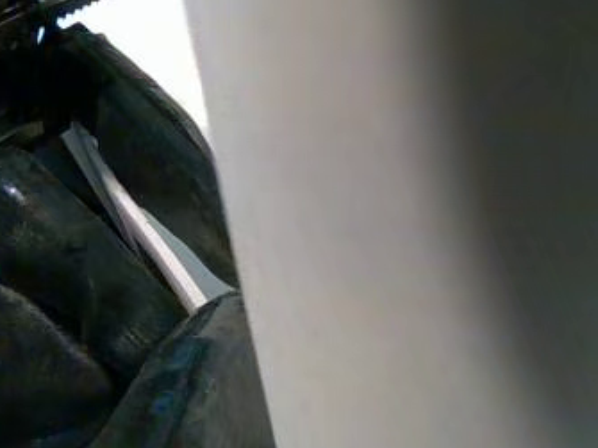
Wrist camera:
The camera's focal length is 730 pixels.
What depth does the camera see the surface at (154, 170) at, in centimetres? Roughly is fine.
About 14 cm.
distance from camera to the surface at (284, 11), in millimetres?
Looks like 44 mm.
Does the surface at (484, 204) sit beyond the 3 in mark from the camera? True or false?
false
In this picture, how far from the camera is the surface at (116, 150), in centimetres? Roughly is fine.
15 cm, roughly.
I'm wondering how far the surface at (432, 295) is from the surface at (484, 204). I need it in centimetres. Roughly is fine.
It comes to 1 cm.
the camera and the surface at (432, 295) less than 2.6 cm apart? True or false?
false
